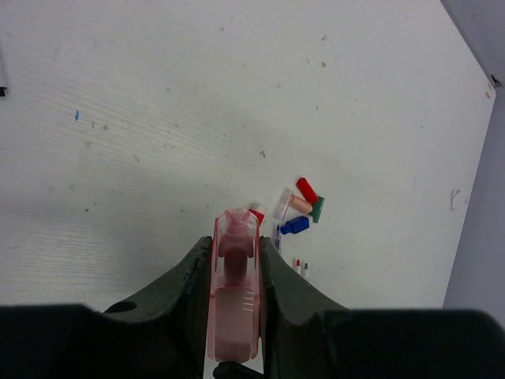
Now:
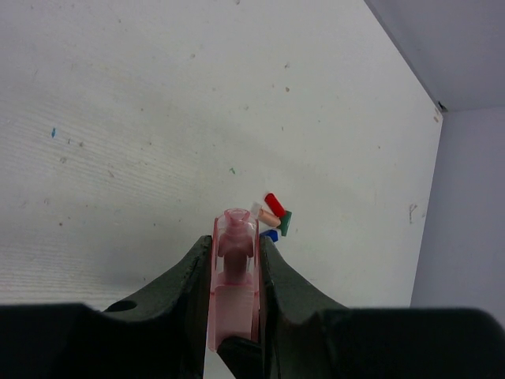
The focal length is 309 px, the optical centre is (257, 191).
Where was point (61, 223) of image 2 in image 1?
[87, 209]
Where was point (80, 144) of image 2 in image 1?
[105, 128]
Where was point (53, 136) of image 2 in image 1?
[76, 120]
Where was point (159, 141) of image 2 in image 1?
[186, 123]
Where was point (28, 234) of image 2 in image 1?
[55, 220]
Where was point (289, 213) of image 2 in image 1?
[322, 199]
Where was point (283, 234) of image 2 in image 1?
[315, 221]
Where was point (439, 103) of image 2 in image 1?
[493, 76]
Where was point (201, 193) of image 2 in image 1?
[230, 177]
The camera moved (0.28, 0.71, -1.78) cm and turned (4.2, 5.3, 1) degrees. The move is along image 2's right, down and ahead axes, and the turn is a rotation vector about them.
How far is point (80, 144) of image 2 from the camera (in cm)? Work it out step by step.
Same point in image 1: (105, 128)
Lens distortion: small
Corrected for the turn = (105, 128) rotated by (-4.2, -5.3, -1) degrees = (69, 152)
Shift in x = 69 - 80 = -11 px
Pixels from centre = 69 - 257 = -188 px
Depth = (focal length × move right - pixels from centre × move ahead) / shift = (309 × 0.28 - (-188) × (-1.78)) / (-11) = (86.52 - 334.64) / (-11) = -248.12 / (-11) = 22.6 cm
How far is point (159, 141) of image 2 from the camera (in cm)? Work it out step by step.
Same point in image 1: (186, 123)
Lens distortion: small
Corrected for the turn = (186, 123) rotated by (-4.2, -5.3, -1) degrees = (155, 146)
Shift in y = 146 - 141 = 5 px, too small to triangulate
Depth by eye ≈ 26.3 cm
